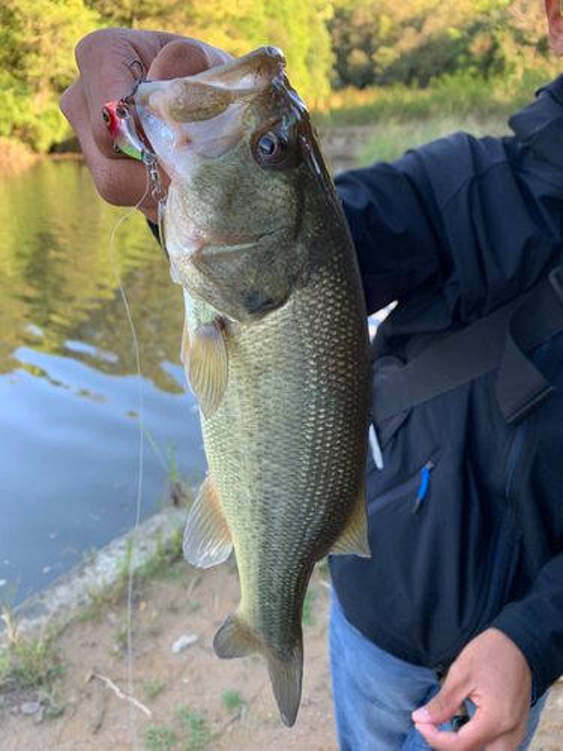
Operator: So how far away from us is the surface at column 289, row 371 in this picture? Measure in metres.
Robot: Roughly 0.57 meters.
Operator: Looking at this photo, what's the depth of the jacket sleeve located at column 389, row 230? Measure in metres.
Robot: Roughly 0.72 meters.
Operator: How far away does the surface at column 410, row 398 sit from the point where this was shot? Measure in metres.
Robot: Roughly 0.73 meters.
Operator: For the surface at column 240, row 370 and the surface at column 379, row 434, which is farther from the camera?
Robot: The surface at column 379, row 434.
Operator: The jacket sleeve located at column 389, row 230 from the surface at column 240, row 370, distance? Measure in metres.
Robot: Roughly 0.25 meters.
